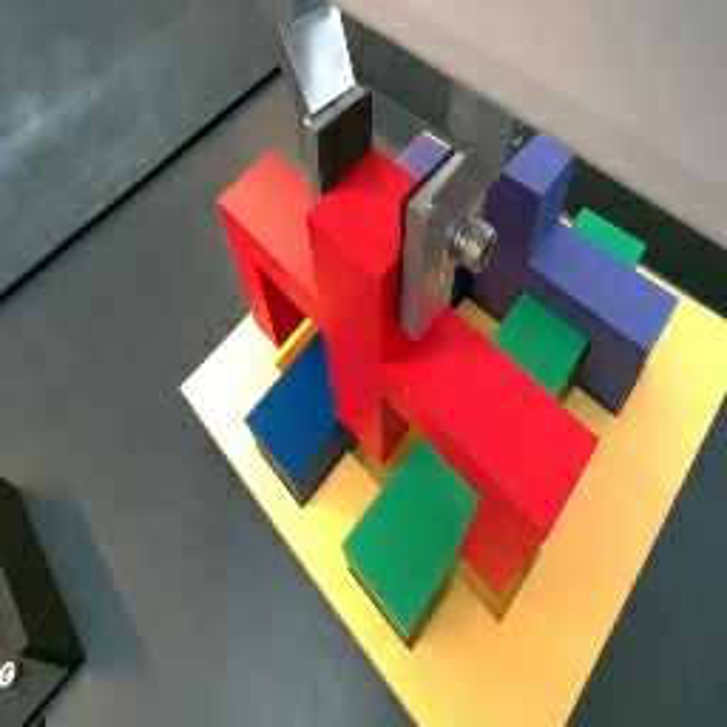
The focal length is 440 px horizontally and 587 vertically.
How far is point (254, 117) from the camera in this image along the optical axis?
0.460 meters

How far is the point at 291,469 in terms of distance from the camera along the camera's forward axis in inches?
8.12

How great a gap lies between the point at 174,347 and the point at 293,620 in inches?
7.27

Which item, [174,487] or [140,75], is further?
[140,75]

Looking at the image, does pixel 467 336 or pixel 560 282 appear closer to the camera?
pixel 467 336

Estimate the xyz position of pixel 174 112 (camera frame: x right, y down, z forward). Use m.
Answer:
(-0.182, -0.190, 0.442)

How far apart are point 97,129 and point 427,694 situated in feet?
1.472

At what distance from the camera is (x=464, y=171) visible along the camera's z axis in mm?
112

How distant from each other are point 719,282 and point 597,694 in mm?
225

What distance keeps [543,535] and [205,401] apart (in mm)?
194

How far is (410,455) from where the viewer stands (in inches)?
7.99

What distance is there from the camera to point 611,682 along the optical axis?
22.6 cm

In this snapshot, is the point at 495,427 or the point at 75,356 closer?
the point at 495,427

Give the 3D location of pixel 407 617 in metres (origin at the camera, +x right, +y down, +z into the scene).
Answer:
(0.020, 0.075, 0.173)

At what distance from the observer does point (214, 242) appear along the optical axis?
38.9 centimetres

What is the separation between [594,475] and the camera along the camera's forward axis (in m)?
0.218

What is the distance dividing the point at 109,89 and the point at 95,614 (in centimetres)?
35.4

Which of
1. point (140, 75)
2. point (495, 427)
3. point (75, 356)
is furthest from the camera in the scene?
point (140, 75)

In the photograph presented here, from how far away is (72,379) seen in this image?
34.4cm

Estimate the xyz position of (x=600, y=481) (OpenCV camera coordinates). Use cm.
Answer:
(12.1, 4.4, 21.6)

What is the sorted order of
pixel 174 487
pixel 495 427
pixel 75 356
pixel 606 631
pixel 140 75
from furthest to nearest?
1. pixel 140 75
2. pixel 75 356
3. pixel 174 487
4. pixel 606 631
5. pixel 495 427

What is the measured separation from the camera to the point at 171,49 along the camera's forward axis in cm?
44.1

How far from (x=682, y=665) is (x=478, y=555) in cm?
14.1
